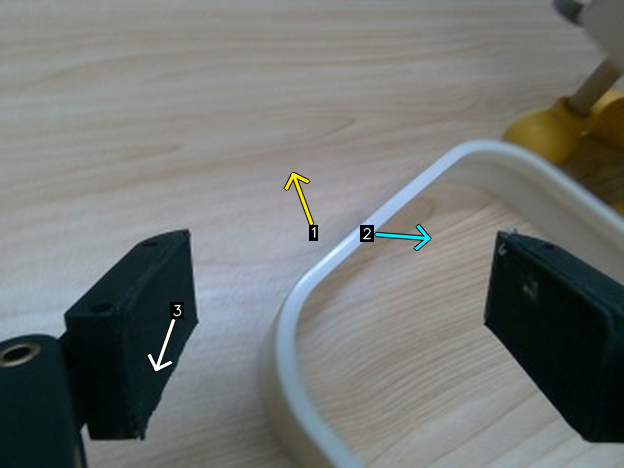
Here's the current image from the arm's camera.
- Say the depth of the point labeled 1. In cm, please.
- around 21.0 centimeters
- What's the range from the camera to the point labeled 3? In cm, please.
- around 7.8 centimeters
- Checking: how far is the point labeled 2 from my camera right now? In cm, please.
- around 20.9 centimeters
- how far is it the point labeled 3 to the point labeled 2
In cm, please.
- around 15.8 centimeters
